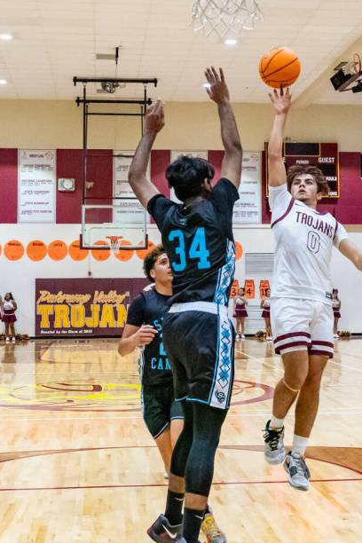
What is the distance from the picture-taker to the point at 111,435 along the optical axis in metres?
7.94

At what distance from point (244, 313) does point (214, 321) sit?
19.6m

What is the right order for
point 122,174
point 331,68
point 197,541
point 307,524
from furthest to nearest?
point 122,174 > point 331,68 > point 307,524 > point 197,541

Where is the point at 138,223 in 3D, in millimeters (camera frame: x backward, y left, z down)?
(-23108, 1307, -1502)

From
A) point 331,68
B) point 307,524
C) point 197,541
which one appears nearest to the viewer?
point 197,541

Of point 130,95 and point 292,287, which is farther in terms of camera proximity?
point 130,95

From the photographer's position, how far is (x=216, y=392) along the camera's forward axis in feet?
10.9

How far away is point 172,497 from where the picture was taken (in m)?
3.77

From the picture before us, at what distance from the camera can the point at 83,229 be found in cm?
2081

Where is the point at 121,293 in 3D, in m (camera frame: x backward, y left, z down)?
(-22.99, 1.82, 0.67)

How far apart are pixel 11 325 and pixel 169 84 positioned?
28.4 feet

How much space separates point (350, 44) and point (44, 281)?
11.3 meters

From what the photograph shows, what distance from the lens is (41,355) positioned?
1775 cm

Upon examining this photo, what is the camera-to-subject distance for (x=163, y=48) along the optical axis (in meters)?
18.5

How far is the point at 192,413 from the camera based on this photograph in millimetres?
3414

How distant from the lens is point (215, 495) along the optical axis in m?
5.39

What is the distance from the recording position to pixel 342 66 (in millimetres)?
19732

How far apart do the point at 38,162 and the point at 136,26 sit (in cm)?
779

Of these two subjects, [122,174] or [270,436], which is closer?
[270,436]

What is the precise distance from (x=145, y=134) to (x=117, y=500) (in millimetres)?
2711

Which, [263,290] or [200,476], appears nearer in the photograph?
[200,476]

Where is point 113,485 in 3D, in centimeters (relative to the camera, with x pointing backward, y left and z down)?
(-570, 52, 163)

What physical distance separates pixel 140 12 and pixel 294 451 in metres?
13.2
